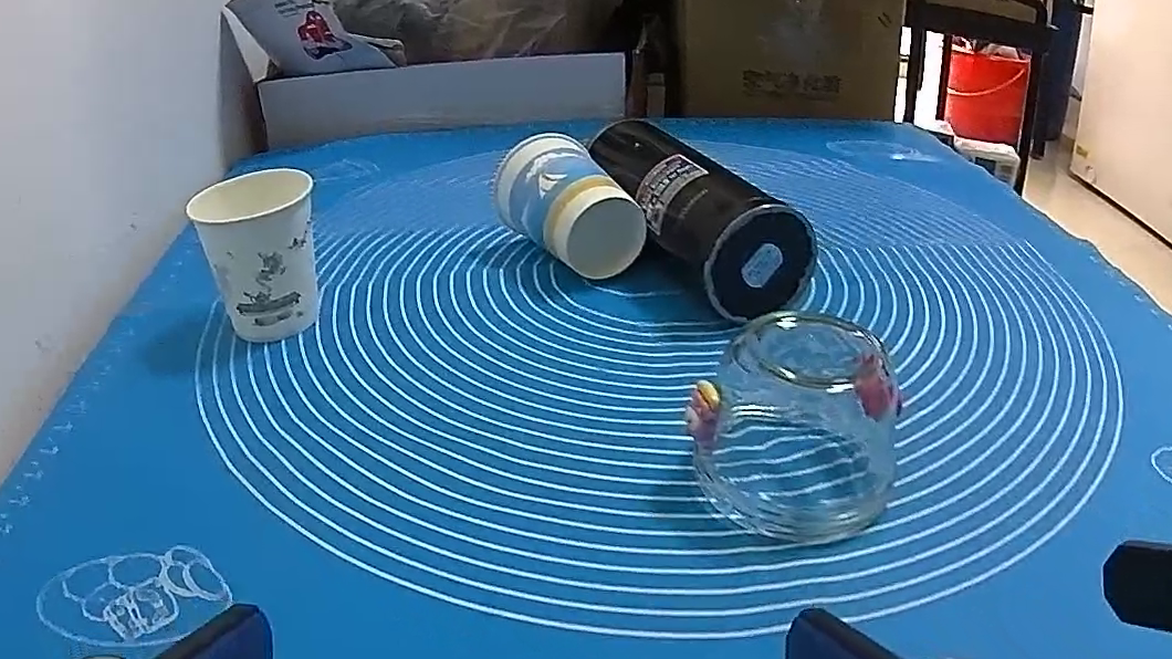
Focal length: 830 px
(1) If I nudge the black cylinder at pixel (x=736, y=243) closer to the white paper cup at pixel (x=251, y=223), which way does it travel in the photo, right or left?
Solution: left
(2) If you sort the white paper cup at pixel (x=251, y=223) and the black cylinder at pixel (x=736, y=243) by x ascending, which is at index 0, the black cylinder at pixel (x=736, y=243) or the white paper cup at pixel (x=251, y=223)?
Solution: the white paper cup
